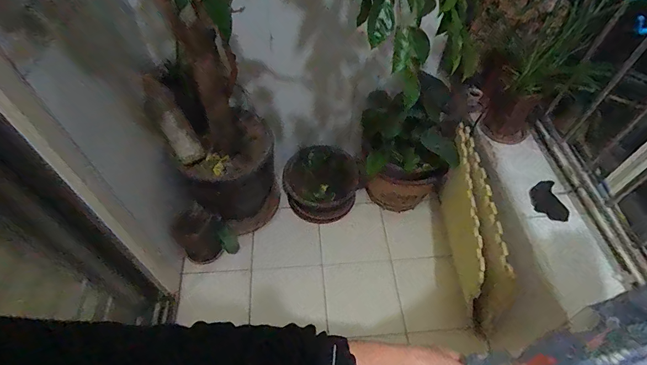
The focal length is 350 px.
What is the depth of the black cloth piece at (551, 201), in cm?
114.8
